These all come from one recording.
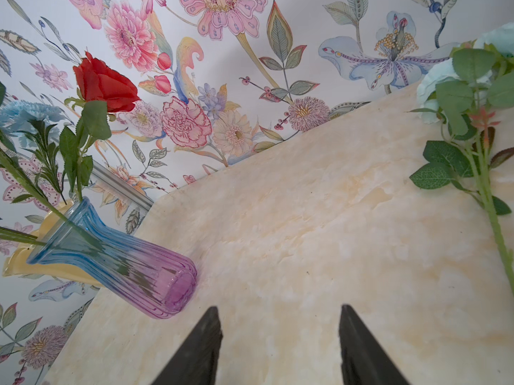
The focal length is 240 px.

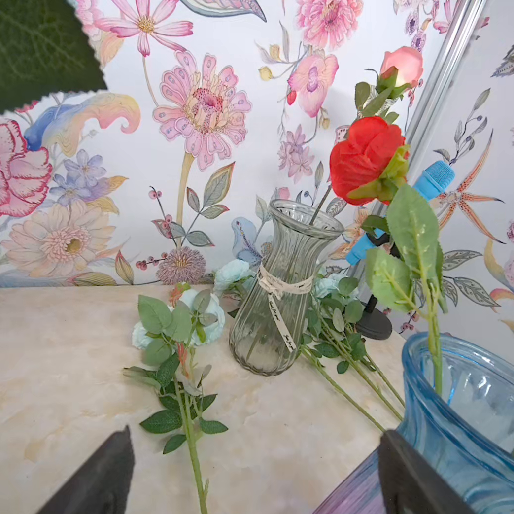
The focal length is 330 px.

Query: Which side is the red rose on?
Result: right
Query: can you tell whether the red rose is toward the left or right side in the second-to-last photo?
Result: left
